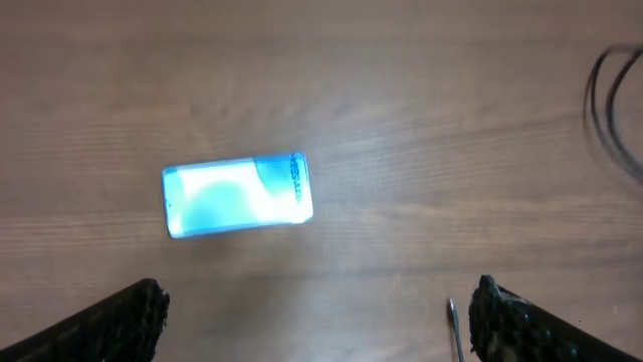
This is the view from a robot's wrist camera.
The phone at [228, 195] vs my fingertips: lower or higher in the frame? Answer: higher
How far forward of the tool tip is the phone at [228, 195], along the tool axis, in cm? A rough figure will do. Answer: approximately 24 centimeters
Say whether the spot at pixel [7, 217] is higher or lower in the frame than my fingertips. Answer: higher
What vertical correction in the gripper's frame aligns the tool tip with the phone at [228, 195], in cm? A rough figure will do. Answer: down 10 centimeters
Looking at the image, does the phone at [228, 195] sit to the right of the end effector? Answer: no
